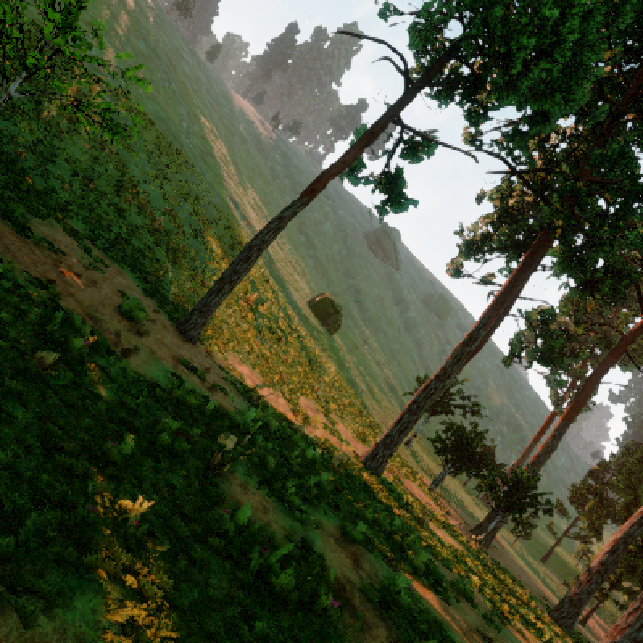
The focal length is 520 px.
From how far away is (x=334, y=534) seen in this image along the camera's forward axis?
976 centimetres

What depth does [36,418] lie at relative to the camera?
5.42 metres

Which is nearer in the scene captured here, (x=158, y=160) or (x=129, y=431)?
(x=129, y=431)

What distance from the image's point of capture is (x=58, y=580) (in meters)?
4.00

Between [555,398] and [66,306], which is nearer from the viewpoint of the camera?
[66,306]

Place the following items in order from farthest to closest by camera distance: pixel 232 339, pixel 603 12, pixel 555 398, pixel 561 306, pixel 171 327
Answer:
pixel 555 398, pixel 561 306, pixel 232 339, pixel 603 12, pixel 171 327

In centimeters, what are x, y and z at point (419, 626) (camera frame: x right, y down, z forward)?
(154, 494, 857)

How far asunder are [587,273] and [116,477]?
19.1 m

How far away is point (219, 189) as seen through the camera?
43.1 metres

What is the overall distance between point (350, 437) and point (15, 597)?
25942mm

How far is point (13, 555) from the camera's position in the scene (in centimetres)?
380

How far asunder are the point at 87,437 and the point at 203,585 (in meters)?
2.23

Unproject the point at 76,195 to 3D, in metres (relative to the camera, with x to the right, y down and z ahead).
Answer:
(-9.58, -4.89, 19.10)

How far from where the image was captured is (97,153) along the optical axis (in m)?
23.9

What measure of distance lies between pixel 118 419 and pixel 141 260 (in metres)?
14.0

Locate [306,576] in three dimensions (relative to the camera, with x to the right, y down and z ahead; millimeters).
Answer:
(-240, 3547, 7174)

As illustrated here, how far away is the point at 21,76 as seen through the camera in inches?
370

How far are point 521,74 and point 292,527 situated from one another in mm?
15420

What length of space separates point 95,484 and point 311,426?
16.7 metres

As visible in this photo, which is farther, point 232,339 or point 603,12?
point 232,339

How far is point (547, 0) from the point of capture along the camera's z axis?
13942mm

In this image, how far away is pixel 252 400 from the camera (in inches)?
595

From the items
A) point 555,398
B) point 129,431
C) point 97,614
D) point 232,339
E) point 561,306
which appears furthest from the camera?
point 555,398
